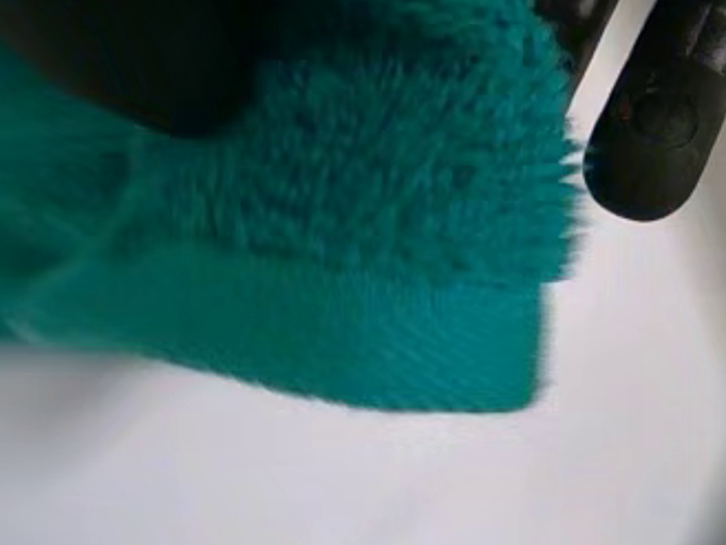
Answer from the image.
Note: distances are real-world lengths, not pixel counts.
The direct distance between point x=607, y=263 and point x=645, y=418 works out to 0.095 metres.
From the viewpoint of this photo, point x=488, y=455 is 0.404 metres away.
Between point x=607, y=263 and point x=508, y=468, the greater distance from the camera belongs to point x=607, y=263.
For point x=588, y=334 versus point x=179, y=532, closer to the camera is point x=179, y=532.
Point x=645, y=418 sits 0.532 metres from the camera.
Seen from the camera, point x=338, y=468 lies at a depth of 0.329 metres.
